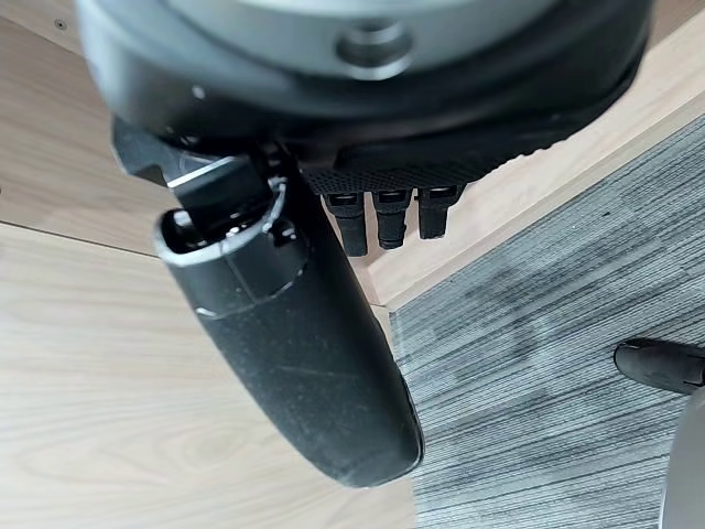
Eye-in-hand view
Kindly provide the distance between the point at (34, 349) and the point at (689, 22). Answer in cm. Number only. 90.4
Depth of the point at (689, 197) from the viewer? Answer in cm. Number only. 49.0
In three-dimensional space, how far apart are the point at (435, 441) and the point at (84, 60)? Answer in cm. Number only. 87.4
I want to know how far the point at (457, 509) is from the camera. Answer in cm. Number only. 62.3
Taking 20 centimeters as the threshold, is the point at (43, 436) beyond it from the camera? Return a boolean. True
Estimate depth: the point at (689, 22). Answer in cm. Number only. 45.7
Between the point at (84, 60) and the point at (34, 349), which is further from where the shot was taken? point at (84, 60)
